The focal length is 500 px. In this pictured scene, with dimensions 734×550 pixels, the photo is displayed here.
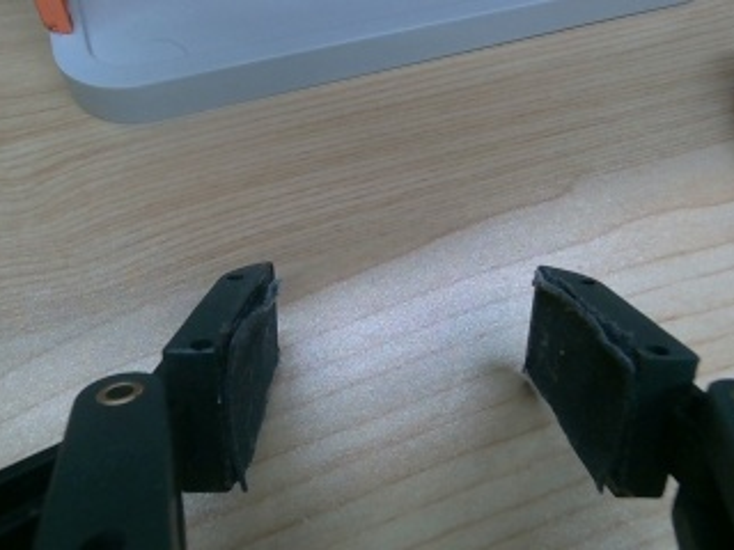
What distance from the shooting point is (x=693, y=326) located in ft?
0.393

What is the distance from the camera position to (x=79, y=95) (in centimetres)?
13.7

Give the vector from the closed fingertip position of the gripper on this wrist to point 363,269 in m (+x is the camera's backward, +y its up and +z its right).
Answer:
(-0.008, 0.009, -0.008)

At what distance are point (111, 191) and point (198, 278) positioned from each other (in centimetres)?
3.7

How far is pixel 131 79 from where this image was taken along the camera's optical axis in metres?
0.134

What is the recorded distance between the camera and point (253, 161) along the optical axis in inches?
5.39

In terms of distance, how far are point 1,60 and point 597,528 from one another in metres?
0.203

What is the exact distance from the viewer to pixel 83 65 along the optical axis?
135 millimetres

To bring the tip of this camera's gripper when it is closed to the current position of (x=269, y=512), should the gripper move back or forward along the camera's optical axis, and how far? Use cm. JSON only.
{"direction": "back", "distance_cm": 2.1}

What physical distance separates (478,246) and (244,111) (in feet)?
0.260

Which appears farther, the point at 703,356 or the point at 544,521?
the point at 703,356

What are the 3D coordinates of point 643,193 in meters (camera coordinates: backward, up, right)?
(-0.141, 0.023, 0.077)

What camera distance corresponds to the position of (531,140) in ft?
0.487

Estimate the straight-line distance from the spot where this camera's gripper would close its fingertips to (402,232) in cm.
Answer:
2.3

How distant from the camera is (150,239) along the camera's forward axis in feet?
0.398

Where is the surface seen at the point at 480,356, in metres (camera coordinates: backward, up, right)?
(-0.112, -0.018, 0.025)

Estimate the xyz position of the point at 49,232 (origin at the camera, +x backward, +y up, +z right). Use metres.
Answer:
(-0.120, 0.010, -0.078)

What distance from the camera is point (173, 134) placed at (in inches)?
5.51

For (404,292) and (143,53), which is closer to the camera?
(404,292)

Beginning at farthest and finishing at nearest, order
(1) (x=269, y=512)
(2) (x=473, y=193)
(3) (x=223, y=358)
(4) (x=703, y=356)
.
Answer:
(2) (x=473, y=193), (4) (x=703, y=356), (1) (x=269, y=512), (3) (x=223, y=358)

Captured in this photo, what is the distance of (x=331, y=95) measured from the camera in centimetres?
15.3

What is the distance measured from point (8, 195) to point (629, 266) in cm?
16.0

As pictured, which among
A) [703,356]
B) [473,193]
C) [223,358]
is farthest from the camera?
[473,193]

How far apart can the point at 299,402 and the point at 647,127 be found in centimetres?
13.4

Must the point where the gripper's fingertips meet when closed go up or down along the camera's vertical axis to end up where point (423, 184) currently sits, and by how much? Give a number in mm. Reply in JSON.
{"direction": "up", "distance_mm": 32}

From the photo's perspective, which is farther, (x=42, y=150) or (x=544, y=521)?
(x=42, y=150)

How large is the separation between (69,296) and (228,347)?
0.065m
